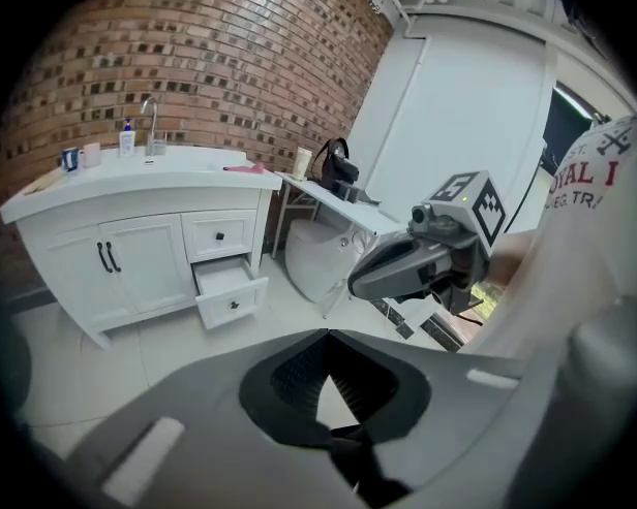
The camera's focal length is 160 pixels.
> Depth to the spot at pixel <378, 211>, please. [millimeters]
Looks like 1047 mm.
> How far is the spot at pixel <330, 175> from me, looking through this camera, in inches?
About 38.9 in.
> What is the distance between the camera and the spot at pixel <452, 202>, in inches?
The spot at pixel <452, 202> sits about 4.8 in away.
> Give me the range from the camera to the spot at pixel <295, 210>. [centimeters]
It's 144.5 cm away.
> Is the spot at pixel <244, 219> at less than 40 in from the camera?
yes
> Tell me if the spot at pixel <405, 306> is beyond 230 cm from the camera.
no
